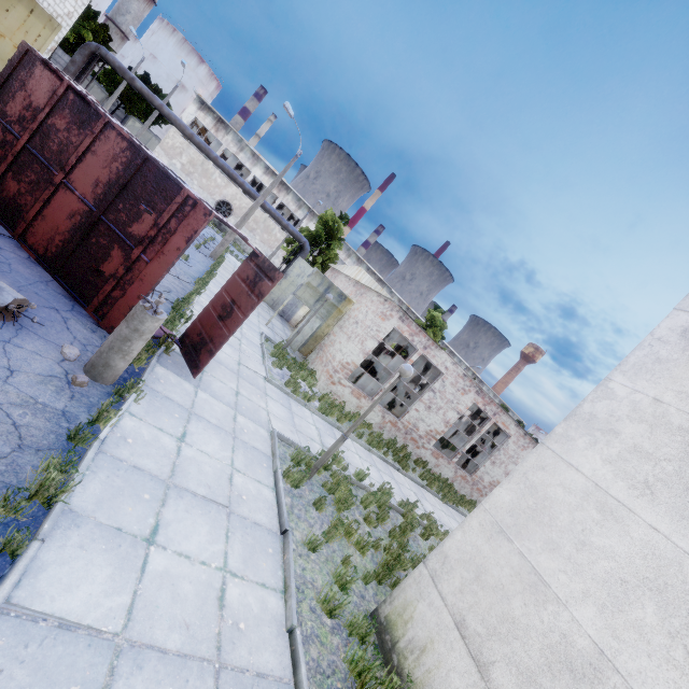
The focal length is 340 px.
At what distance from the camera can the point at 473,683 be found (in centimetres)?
416

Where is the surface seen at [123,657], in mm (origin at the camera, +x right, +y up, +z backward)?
(-1889, -2670, -2941)

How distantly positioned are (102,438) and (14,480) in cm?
103

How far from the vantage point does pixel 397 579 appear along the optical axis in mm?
6711

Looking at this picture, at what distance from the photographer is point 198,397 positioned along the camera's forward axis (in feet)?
23.8

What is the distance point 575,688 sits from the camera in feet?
11.6

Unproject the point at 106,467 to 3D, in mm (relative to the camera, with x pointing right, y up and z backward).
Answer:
(-2977, -1539, -4301)

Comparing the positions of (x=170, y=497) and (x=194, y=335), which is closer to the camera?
(x=170, y=497)

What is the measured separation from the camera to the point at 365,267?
48625 millimetres

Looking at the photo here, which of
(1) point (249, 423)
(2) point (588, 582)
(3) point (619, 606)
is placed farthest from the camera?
(1) point (249, 423)

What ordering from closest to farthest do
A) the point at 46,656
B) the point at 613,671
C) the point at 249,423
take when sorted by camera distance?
the point at 46,656, the point at 613,671, the point at 249,423

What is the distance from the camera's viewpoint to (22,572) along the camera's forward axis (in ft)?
9.18

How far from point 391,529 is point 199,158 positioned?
44.0 m

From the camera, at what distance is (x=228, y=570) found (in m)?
4.39

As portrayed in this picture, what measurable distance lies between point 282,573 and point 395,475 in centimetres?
879

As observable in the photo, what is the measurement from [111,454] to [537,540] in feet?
18.8

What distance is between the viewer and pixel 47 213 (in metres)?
6.86

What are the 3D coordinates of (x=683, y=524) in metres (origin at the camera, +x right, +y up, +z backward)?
(3.63, -1.93, -3.69)

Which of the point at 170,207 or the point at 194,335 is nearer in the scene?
the point at 170,207

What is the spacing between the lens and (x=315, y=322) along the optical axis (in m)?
16.9

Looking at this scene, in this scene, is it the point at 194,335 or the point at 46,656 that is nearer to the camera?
the point at 46,656

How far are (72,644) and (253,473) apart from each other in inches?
148

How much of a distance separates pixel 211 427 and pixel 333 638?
3.96 m
